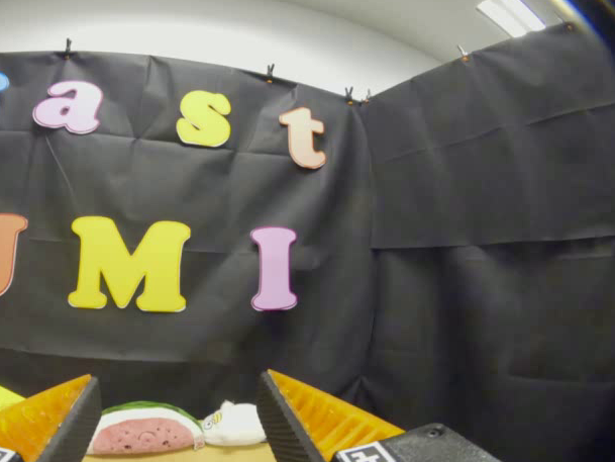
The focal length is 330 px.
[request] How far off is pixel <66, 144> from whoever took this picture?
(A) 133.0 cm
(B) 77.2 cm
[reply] (B)
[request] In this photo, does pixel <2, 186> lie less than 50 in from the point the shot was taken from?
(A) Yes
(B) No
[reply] (A)
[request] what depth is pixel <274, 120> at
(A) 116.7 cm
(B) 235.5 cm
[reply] (A)
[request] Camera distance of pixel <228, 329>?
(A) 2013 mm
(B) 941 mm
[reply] (B)
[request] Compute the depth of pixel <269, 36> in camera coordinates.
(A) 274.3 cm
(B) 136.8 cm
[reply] (B)
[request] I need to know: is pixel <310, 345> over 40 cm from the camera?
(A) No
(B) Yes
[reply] (B)
